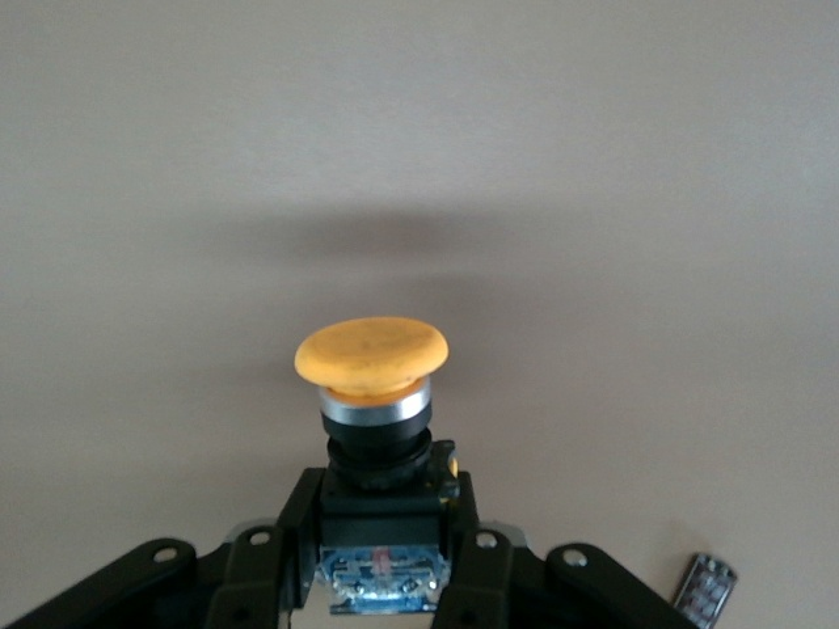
### will need to grip the orange-yellow cap, how wide is it
39 millimetres

### what depth is the orange-yellow cap at
128 millimetres

